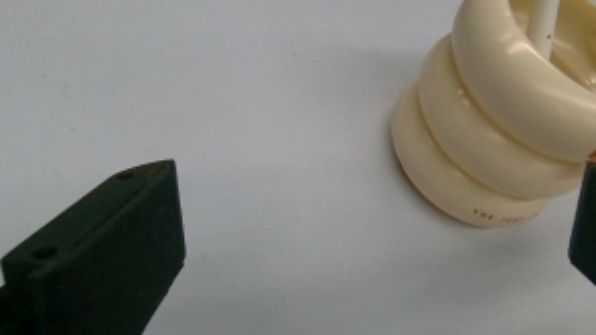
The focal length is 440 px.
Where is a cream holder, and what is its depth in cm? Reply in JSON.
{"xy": [507, 114], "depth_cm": 18.0}
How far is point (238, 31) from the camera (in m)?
0.260
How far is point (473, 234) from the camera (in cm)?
24.2
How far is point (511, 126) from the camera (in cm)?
18.3
